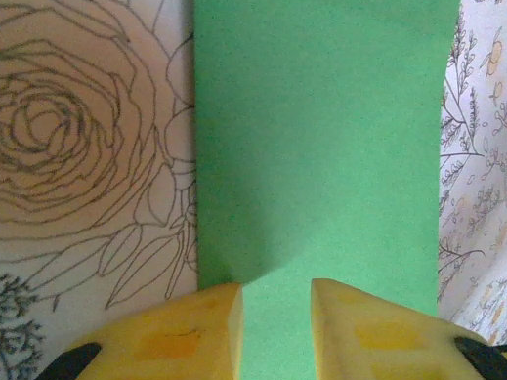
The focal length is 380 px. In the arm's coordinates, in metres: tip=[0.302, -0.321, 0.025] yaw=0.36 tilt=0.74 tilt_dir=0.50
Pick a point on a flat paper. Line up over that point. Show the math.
Flat paper: at (316, 101)
Where the gripper would land: (263, 288)
Error right in the image ≈ 0.016 m
Error up in the image ≈ 0.046 m
Image right, in the arm's axes = (cos(yaw), sin(yaw)) = (cos(0.36), sin(0.36)) = (0.936, 0.352)
Image up, in the arm's axes = (-sin(yaw), cos(yaw)) = (-0.352, 0.936)
Move = error right * image right + error up * image up = 0.016 * (0.936, 0.352) + 0.046 * (-0.352, 0.936) = (-0.001, 0.049) m
Goal = tip + move = (0.302, -0.321) + (-0.001, 0.049) = (0.301, -0.272) m
Distance to move = sqrt((-0.001)^2 + 0.049^2) = 0.049 m
Lined up already (within 0.02 m)? 0.049 >= 0.02, so no
